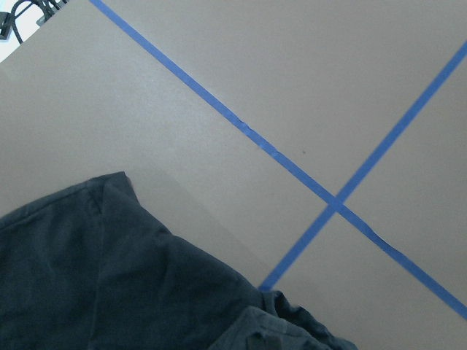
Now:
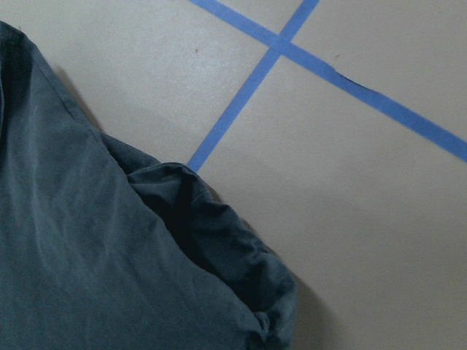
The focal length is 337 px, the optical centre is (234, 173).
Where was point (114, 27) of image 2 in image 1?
[206, 160]
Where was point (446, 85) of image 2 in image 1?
[440, 254]
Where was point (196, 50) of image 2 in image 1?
[273, 194]
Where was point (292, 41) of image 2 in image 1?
[344, 203]
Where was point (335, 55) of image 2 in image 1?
[372, 220]
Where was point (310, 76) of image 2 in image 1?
[355, 231]
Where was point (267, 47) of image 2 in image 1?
[326, 204]
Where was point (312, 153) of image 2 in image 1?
[356, 286]
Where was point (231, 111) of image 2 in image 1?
[299, 246]
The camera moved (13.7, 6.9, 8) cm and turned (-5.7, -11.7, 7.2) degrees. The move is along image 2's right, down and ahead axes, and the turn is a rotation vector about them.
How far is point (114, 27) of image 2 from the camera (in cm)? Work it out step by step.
Same point in image 1: (206, 160)
Lens distortion: small
Corrected for the turn = (206, 160) rotated by (5.7, 11.7, -7.2) degrees = (271, 125)
Parallax in x = 271 - 114 = 157 px
Pixels from centre = 271 - 234 = 37 px
Depth = (focal length · move right - pixels from centre · move ahead) / parallax = (337 · 13.7 - 37 · 8) / 157 = (4616.9 - 296) / 157 = 4320.9 / 157 = 27.5 cm
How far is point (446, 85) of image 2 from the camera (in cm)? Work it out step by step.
Same point in image 1: (440, 254)
Lens distortion: small
Corrected for the turn = (440, 254) rotated by (5.7, 11.7, -7.2) degrees = (553, 195)
Parallax in y = 195 - 85 = 110 px
Pixels from centre = 195 - 173 = 22 px
Depth = (focal length · move down - pixels from centre · move ahead) / parallax = (337 · 6.9 - 22 · 8) / 110 = (2325.3 - 176) / 110 = 2149.3 / 110 = 19.5 cm
